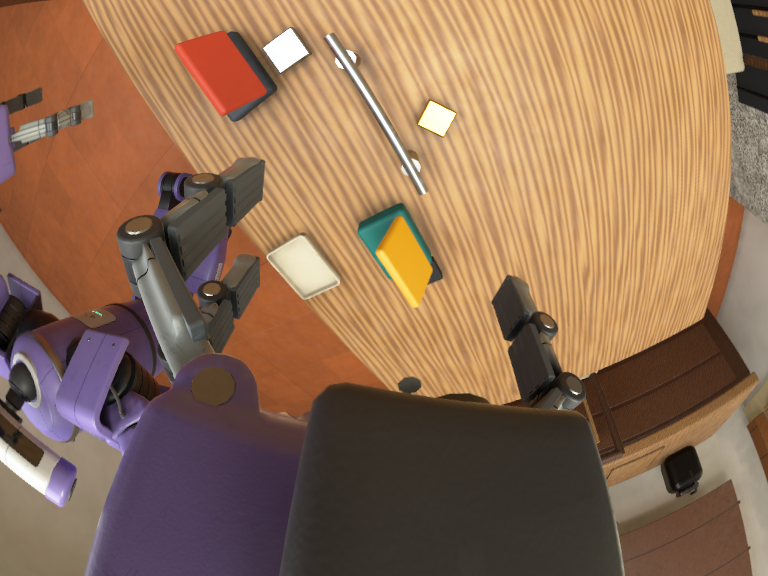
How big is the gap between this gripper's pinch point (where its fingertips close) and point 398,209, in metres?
0.352

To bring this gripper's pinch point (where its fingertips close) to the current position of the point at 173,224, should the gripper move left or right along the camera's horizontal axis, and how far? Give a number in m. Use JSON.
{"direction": "left", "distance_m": 0.060}

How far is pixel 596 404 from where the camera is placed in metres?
1.400

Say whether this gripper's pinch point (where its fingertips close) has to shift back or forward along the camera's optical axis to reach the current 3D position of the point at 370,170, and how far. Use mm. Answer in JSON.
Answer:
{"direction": "forward", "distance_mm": 324}

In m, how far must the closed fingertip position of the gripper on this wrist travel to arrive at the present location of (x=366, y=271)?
0.457

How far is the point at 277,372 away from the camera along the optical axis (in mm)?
2214

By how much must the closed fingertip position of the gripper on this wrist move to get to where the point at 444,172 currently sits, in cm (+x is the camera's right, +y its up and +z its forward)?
(9.8, 17.3, 32.0)

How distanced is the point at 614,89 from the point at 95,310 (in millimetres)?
1096

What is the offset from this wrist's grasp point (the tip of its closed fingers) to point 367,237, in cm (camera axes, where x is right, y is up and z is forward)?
(-2.8, 7.0, 36.0)

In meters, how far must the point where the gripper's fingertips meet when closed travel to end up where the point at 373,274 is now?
0.460

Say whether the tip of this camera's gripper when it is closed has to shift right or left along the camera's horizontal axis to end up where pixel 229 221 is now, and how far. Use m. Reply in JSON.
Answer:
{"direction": "left", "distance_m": 0.061}

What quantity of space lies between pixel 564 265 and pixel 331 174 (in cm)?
49.4

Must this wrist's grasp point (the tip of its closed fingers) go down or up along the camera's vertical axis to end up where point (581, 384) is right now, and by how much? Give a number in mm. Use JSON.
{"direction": "down", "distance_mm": 54}

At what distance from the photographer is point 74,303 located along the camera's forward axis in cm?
194.5

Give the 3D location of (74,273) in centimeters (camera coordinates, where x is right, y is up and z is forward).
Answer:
(-264.4, 12.4, 169.4)

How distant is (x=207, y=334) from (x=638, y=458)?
1992 mm

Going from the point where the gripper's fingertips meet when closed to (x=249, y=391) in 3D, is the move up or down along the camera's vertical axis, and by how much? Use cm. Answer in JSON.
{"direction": "down", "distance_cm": 3.2}

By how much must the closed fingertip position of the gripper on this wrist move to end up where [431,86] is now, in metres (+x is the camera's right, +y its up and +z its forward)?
(0.070, 0.282, 0.232)

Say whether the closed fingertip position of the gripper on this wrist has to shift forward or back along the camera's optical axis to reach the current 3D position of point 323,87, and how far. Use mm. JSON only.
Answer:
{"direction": "forward", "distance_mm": 238}

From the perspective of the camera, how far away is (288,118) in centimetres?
42.3
